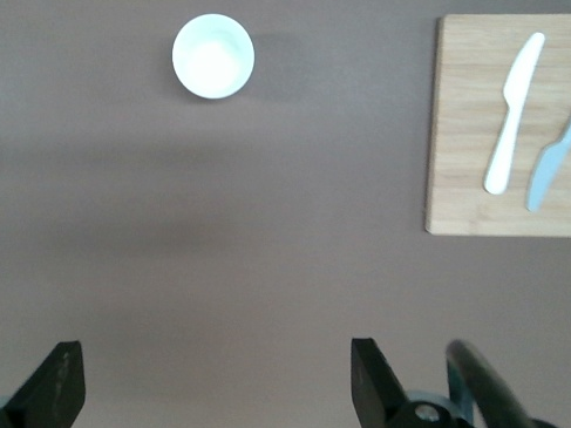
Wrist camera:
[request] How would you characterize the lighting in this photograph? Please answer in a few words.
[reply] Dim and soft, with faint shadows.
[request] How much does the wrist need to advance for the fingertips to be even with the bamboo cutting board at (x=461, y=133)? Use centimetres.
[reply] 33.4cm ahead.
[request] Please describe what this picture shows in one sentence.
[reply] A view from above shows a white, round bowl or cup on a plain grey-brown surface, a light wooden board holding a white knife and a light blue utensil that is partly out of view, and dark gripper parts along the bottom edge.
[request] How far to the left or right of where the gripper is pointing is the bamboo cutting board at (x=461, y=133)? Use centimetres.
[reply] That's 24.6cm right.
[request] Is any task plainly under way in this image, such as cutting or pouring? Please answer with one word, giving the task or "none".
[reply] None
